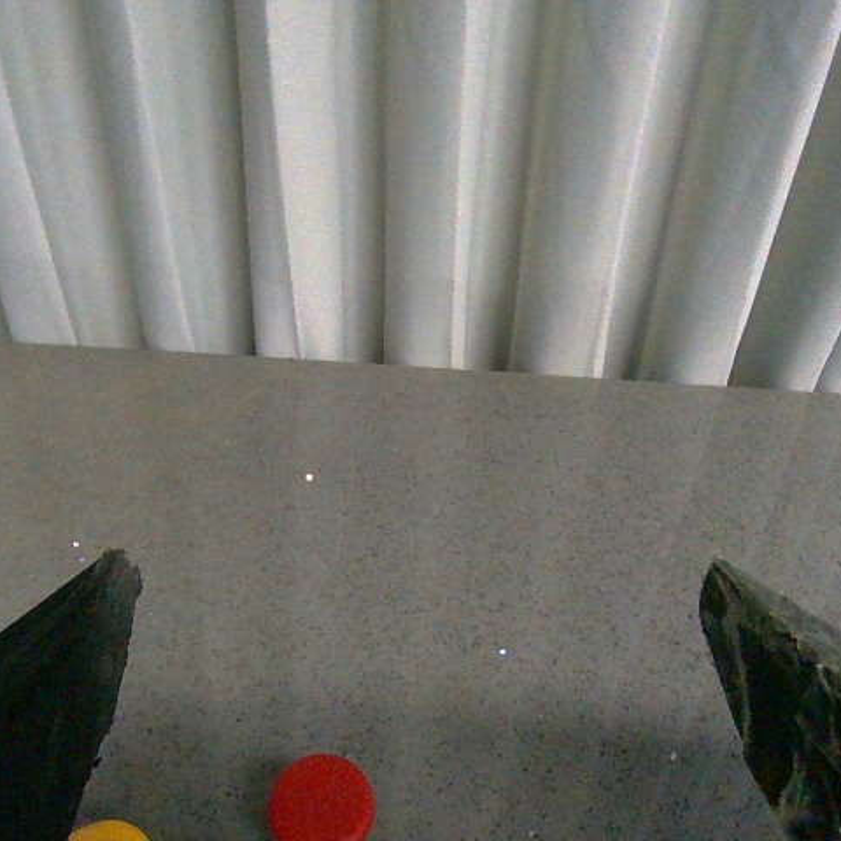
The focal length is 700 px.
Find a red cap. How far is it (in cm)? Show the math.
Pixel: (323, 798)
Opposite edges: (270, 797), (375, 797)
Size in the image = 375 − 270 = 105 px
Actual size ≈ 3.8 cm
Depth = focal length × actual size / size in the image = 700 × 3.8 / 105 = 25.3 cm
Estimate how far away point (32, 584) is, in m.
0.446
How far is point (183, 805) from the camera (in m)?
0.320
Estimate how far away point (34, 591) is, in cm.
44.2
